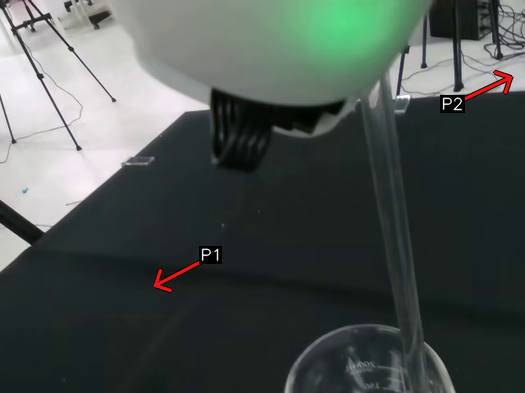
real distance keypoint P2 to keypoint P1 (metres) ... 2.23
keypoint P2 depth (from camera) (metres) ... 2.24
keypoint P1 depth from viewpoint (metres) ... 0.46
